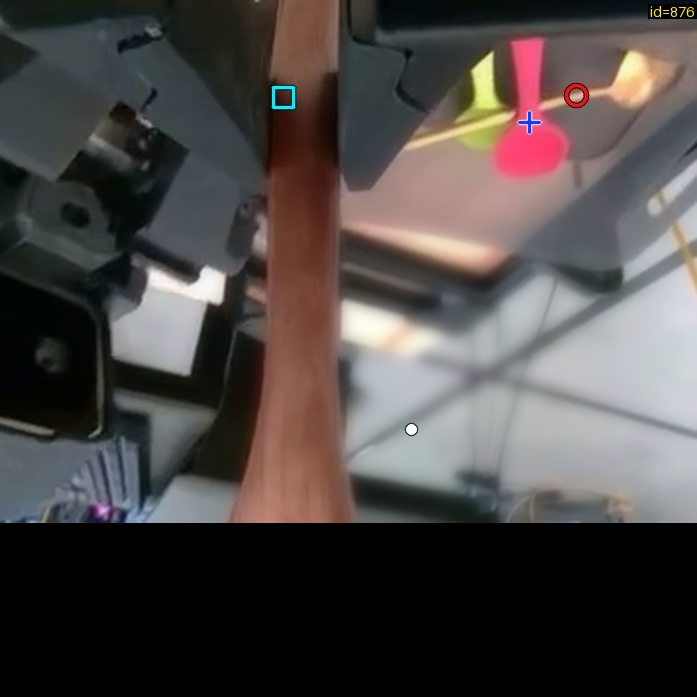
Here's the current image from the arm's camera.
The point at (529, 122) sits 0.34 m from the camera.
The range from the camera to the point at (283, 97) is 0.10 m.
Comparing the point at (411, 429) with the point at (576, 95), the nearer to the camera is the point at (576, 95).
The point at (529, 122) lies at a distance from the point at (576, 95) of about 0.03 m.
